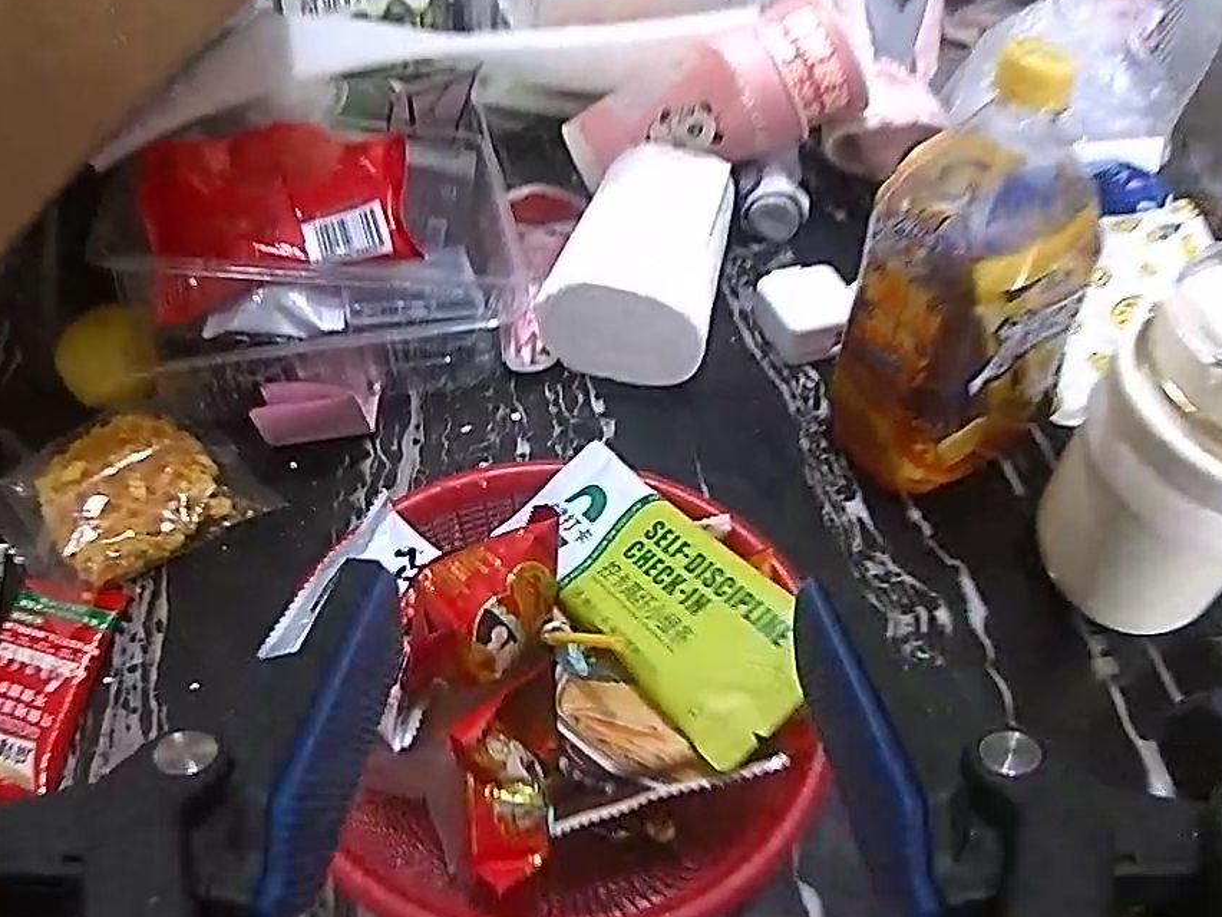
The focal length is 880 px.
If the white-capped jar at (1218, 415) and the green packet at (700, 629) swapped places, would the white-capped jar end up farther left in the picture? Answer: Yes
From the camera's spot, on which side of the green packet at (700, 629) should I tell someone to look for the white-capped jar, left or right? Answer: Right
